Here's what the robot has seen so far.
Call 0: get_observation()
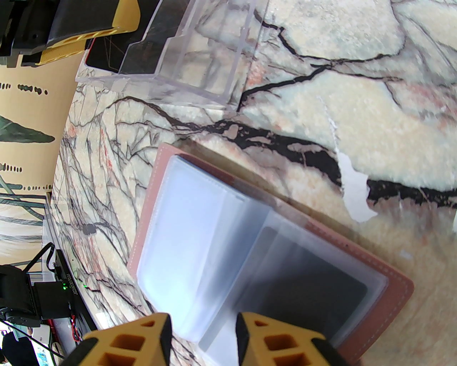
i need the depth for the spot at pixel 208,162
approximately 5.0 inches
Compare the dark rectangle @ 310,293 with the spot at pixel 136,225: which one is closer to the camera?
the dark rectangle @ 310,293
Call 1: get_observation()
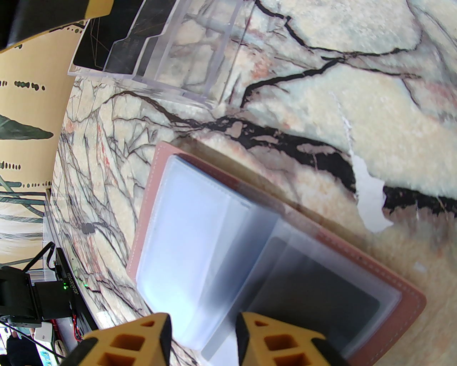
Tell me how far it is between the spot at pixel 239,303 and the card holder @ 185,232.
approximately 1.7 inches
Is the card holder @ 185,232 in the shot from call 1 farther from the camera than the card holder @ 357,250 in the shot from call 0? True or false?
true
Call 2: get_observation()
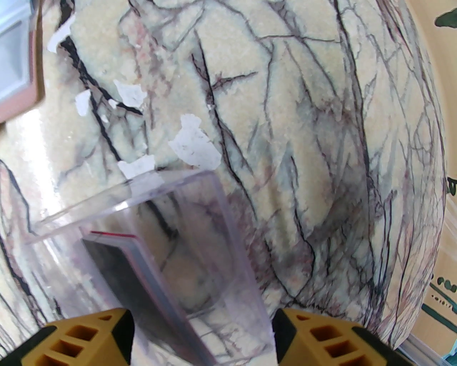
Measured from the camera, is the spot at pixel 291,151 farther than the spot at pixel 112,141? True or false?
true
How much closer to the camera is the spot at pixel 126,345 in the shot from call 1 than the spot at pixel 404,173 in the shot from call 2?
4.6 inches
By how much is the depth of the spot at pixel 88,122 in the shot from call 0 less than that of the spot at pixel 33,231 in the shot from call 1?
8.4 inches
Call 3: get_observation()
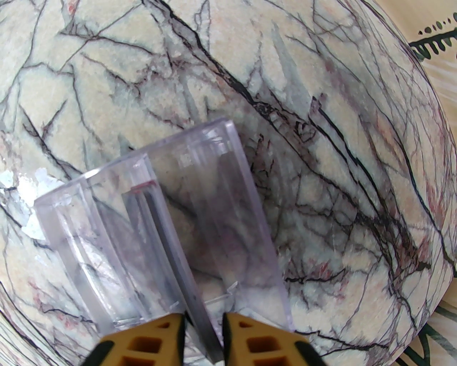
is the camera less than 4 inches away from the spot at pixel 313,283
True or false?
false
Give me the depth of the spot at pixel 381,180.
approximately 6.3 inches
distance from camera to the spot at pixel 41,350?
approximately 5.8 inches
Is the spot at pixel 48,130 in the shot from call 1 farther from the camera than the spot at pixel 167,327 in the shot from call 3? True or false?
true
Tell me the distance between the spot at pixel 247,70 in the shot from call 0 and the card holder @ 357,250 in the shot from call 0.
approximately 4.3 inches
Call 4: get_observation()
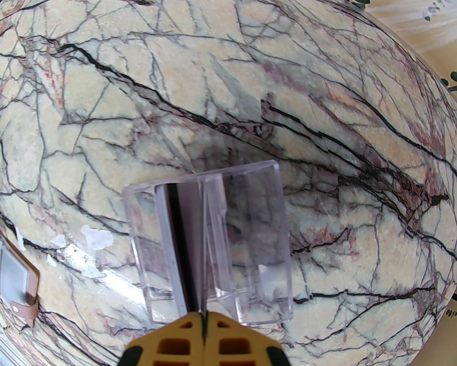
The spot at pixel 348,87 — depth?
approximately 7.4 inches
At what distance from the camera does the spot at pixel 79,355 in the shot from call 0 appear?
approximately 1.9 inches
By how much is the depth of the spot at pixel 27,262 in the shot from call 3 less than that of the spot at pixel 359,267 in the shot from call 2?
1.8 inches
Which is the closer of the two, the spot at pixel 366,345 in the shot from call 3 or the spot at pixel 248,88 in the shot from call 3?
the spot at pixel 248,88 in the shot from call 3
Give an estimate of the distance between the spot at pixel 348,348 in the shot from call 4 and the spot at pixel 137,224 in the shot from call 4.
approximately 10.6 inches
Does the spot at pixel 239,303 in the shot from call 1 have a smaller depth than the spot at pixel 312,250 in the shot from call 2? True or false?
true
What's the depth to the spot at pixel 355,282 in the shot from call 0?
approximately 2.8 inches
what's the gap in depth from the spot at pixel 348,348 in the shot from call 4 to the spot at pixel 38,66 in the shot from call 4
approximately 1.3 inches
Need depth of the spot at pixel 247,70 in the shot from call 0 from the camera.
approximately 4.9 inches
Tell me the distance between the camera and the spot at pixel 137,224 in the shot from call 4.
approximately 7.9 inches
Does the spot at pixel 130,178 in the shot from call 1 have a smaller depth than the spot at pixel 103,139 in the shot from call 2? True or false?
false
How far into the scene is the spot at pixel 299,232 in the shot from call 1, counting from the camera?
approximately 3.3 inches
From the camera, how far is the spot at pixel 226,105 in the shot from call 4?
approximately 7.7 inches
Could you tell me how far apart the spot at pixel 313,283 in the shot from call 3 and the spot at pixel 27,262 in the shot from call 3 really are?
approximately 8.9 inches
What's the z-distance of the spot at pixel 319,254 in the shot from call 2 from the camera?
approximately 6.7 inches
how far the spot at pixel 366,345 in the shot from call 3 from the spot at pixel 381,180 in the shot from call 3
approximately 7.7 inches
